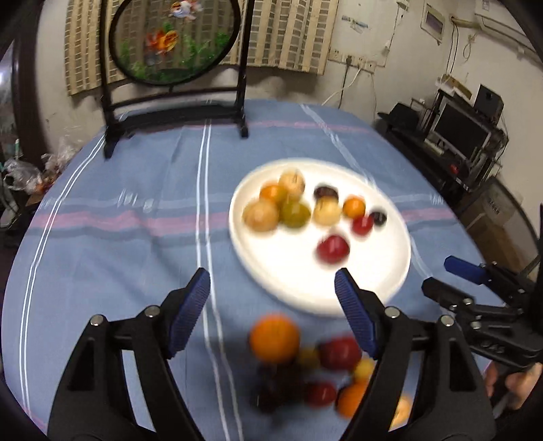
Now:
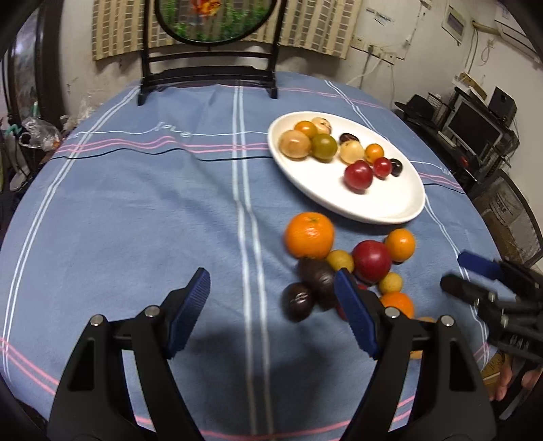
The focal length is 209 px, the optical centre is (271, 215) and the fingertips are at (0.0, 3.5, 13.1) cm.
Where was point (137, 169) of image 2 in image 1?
[103, 257]
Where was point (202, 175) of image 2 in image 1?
[164, 267]
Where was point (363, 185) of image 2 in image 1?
[340, 257]
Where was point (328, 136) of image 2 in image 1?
[299, 200]
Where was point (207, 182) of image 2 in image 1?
[170, 276]
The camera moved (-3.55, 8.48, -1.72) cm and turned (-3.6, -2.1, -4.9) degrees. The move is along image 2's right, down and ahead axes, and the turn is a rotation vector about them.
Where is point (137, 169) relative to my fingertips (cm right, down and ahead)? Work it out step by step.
Same point in image 1: (103, 257)
Lens distortion: too large to triangulate
Depth ≈ 22.5 cm
Right of the camera ≈ -17.3 cm
Down from the camera ≈ -6.0 cm
From the fingertips = (right, down, depth) - fingertips = (-17.3, -6.0, 22.5) - (0.0, 3.5, 13.1) = (-17.3, -9.5, 9.4) cm
Between the fingers? no
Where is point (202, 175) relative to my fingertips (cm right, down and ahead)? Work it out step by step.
Same point in image 1: (164, 267)
Lens distortion: too large to triangulate
Depth ≈ 22.9 cm
Right of the camera ≈ -8.0 cm
Down from the camera ≈ -4.6 cm
From the fingertips = (right, down, depth) - fingertips = (-8.0, -4.6, 22.9) - (0.0, 3.5, 13.1) = (-8.0, -8.1, 9.8) cm
Between the fingers? no
